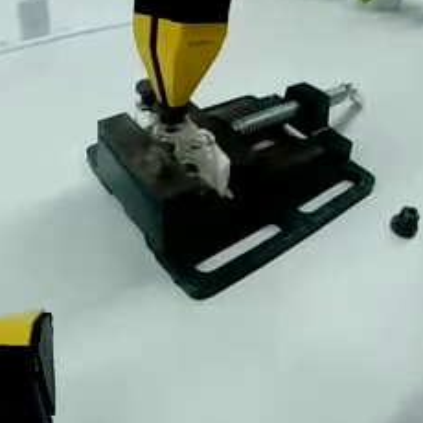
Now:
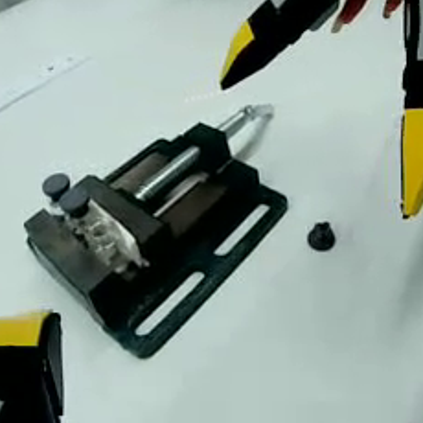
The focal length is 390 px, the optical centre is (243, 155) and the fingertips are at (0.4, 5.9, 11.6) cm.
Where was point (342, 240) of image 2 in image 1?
[422, 232]
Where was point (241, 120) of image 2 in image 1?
[341, 95]
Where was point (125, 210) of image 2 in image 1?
[222, 135]
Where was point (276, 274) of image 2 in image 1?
[354, 248]
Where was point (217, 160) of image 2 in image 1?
[312, 125]
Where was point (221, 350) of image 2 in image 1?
[289, 308]
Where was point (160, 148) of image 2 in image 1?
[251, 100]
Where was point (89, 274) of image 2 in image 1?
[167, 185]
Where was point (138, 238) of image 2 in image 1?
[233, 162]
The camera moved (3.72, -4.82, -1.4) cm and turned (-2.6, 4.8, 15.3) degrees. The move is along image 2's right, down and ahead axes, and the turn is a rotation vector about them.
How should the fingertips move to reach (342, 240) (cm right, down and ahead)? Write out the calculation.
In image 1: (422, 232)
Lens distortion: large, but it has little effect on this depth
With the camera's turn undone = (422, 232) rotated by (2.6, -4.8, -15.3) degrees = (394, 168)
Parallax in y = 168 − 240 = -72 px
Pixels from centre = 168 − 155 = 13 px
Depth = (focal length × move down − pixels from centre × move ahead) / parallax = (390 × (-4.82) − 13 × (-1.4)) / (-72) = (-1879.8 − (-18.2)) / (-72) = -1861.6 / (-72) = 25.9 cm
Right of the camera ≈ 6.7 cm
Down from the camera ≈ 5.9 cm
Offset = (right, down, depth) − fingertips = (6.7, 5.9, 25.9) − (0.4, 5.9, 11.6) = (6.3, 0.0, 14.3) cm
Is that point where the fingertips would close? no
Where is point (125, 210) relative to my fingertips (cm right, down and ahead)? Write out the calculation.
In image 1: (222, 135)
Lens distortion: small
With the camera's turn undone = (222, 135) rotated by (2.6, -4.8, -15.3) degrees = (182, 128)
Parallax in y = 128 − 210 = -82 px
Pixels from centre = 128 − 155 = -27 px
Depth = (focal length × move down − pixels from centre × move ahead) / parallax = (390 × (-4.82) − (-27) × (-1.4)) / (-82) = (-1879.8 − 37.8) / (-82) = -1917.6 / (-82) = 23.4 cm
Right of the camera ≈ -7.4 cm
Down from the camera ≈ 3.4 cm
Offset = (right, down, depth) − fingertips = (-7.4, 3.4, 23.4) − (0.4, 5.9, 11.6) = (-7.8, -2.5, 11.8) cm
Is that point where the fingertips would close? no
